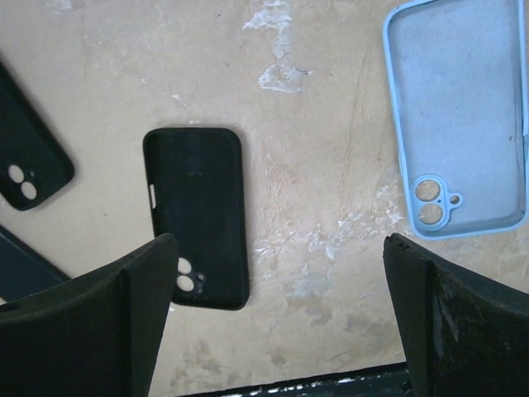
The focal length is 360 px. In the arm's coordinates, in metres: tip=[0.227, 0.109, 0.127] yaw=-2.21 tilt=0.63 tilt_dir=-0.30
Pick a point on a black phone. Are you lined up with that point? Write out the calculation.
Black phone: pixel (191, 155)
Going straight down, the gripper lands at: (321, 177)
Offset right in the picture: about -0.098 m
Offset up in the picture: about 0.014 m
Picture right, in the arm's axes = (cos(yaw), sin(yaw)) = (cos(-2.21), sin(-2.21)) = (-0.597, -0.803)
Picture up, in the arm's axes = (-sin(yaw), cos(yaw)) = (0.803, -0.597)
Move = offset right * picture right + offset up * picture up = -0.098 * (-0.597, -0.803) + 0.014 * (0.803, -0.597) = (0.070, 0.070) m
New position = tip + move = (0.227, 0.109) + (0.070, 0.070) = (0.297, 0.179) m
Distance to move = sqrt(0.070^2 + 0.070^2) = 0.099 m
Lined up (within 0.02 m)? 0.099 >= 0.02, so no
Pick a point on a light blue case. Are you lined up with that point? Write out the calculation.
Light blue case: pixel (454, 39)
Going straight down, the gripper lands at: (321, 177)
Offset right in the picture: about 0.078 m
Offset up in the picture: about 0.090 m
Picture right, in the arm's axes = (cos(yaw), sin(yaw)) = (cos(-2.21), sin(-2.21)) = (-0.597, -0.803)
Picture up, in the arm's axes = (-sin(yaw), cos(yaw)) = (0.803, -0.597)
Move = offset right * picture right + offset up * picture up = 0.078 * (-0.597, -0.803) + 0.090 * (0.803, -0.597) = (0.026, -0.116) m
New position = tip + move = (0.227, 0.109) + (0.026, -0.116) = (0.253, -0.007) m
Distance to move = sqrt(0.026^2 + (-0.116)^2) = 0.119 m
Lined up (within 0.02 m)? 0.119 >= 0.02, so no
